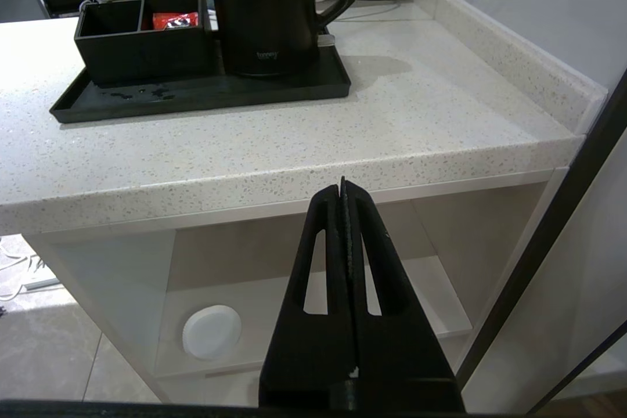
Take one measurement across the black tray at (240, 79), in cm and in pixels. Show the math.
True span ≈ 34.7 cm
Edge pixels: (59, 97), (345, 70)
Apparent span = √((345 − 59)² + (97 − 70)²) = 287 px
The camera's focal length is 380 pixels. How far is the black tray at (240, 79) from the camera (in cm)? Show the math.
Depth = focal length × true span / apparent span = 380 × 34.7 / 287 = 45.9 cm
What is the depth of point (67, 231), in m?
0.359
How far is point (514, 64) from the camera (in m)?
0.452
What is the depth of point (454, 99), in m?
0.434
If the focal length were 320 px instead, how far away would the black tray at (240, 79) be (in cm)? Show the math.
Depth = focal length × true span / apparent span = 320 × 34.7 / 287 = 38.7 cm
